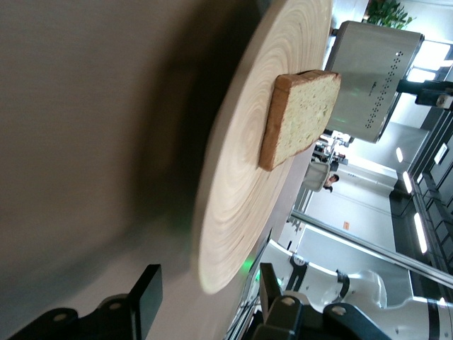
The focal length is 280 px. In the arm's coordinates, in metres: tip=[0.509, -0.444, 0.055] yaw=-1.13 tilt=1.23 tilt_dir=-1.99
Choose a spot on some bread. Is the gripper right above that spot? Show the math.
Bread: at (304, 97)
Spot straight below the gripper: (131, 233)
Offset right in the picture ≈ 0.176 m
Offset up in the picture ≈ 0.015 m
Picture right, in the arm's axes = (cos(yaw), sin(yaw)) = (cos(-1.13), sin(-1.13)) = (0.427, -0.904)
Picture up, in the arm's axes = (-sin(yaw), cos(yaw)) = (0.904, 0.427)
Move = offset right × picture right + offset up × picture up = 0.176 × (0.427, -0.904) + 0.015 × (0.904, 0.427) = (0.089, -0.153) m
New position = tip + move = (0.509, -0.444) + (0.089, -0.153) = (0.598, -0.597) m
Distance to move = √(0.089² + (-0.153)²) = 0.177 m
Lined up (within 0.02 m)? 0.177 ≥ 0.02, so no
